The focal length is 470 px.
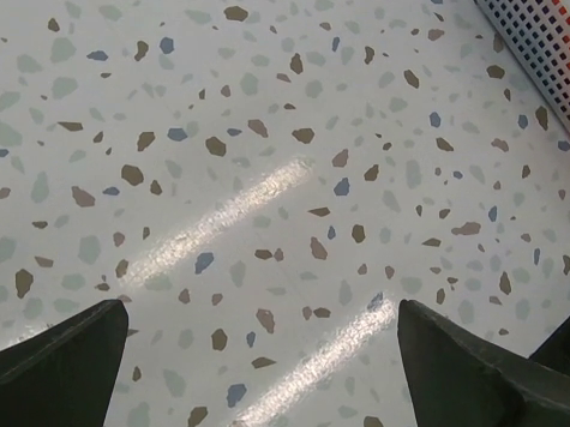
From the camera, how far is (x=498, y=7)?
46.2 centimetres

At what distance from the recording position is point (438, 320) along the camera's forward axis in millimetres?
119

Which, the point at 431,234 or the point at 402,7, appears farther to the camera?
the point at 402,7

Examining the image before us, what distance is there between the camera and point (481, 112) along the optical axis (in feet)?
1.518

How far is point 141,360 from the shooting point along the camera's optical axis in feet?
1.100

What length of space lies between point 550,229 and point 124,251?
389 mm

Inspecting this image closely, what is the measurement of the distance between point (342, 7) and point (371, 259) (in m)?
0.244

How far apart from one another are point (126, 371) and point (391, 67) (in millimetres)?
353

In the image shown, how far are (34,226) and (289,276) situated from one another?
19.6cm

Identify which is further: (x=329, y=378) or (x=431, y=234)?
(x=431, y=234)

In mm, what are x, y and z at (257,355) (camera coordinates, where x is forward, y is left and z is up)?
(355, 21, -109)

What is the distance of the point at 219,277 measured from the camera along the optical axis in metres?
0.363

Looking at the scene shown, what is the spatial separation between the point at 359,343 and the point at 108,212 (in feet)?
0.731

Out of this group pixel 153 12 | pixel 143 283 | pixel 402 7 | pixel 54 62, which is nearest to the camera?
pixel 143 283

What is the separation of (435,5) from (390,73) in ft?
0.332

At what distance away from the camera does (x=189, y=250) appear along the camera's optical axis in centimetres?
36.3

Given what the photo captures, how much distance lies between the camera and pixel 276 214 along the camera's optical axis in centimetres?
38.7

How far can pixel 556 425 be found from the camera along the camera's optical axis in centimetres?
6.3

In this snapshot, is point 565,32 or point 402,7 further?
point 402,7

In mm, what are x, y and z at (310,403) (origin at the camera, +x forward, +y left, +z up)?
(355, -19, -147)

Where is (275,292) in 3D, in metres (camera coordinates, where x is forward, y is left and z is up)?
(0.371, 0.008, -0.063)

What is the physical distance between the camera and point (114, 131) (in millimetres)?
373

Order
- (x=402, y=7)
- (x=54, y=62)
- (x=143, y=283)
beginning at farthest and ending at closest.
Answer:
(x=402, y=7), (x=54, y=62), (x=143, y=283)
